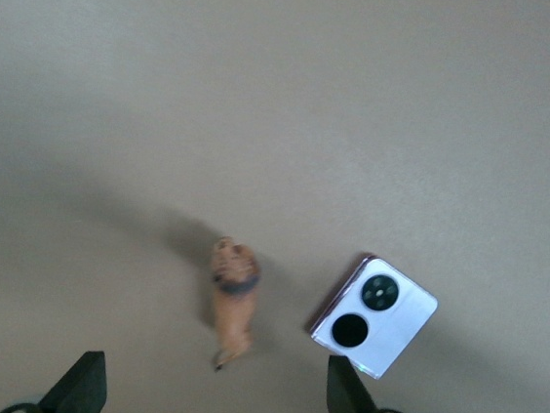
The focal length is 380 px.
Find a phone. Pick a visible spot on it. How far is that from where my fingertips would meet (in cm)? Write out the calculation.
Where the fingertips would meet: pixel (217, 378), depth: about 16.4 cm
Phone: pixel (379, 309), depth: about 30.5 cm
Ahead = object depth - fingertip depth = 30.5 - 16.4 = 14.1 cm
Right of the fingertips: about 12.3 cm
Down from the fingertips: about -0.2 cm
Distance = sqrt(ahead^2 + right^2 + down^2) = sqrt(14.1^2 + 12.3^2 + (-0.2)^2) = 18.7 cm
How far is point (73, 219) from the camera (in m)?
0.29
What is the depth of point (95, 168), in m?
0.29
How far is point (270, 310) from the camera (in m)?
0.32
